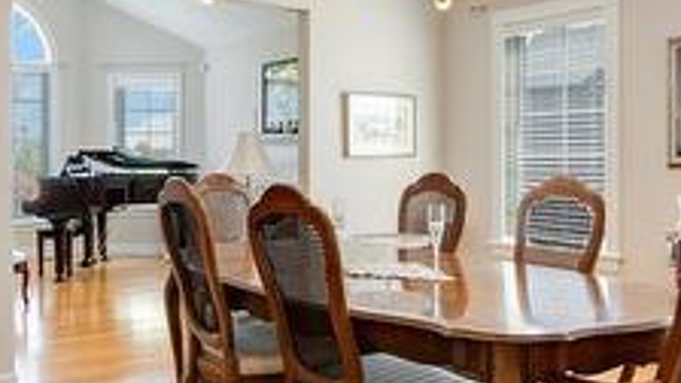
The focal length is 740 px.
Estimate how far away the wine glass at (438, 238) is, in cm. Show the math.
Endpoints: (437, 201), (437, 268)
True span ≈ 32.1 cm
Span in pixels = 268 - 201 = 67 px
Depth = focal length × true span / span in pixels = 740 × 32.1 / 67 = 354.5 cm
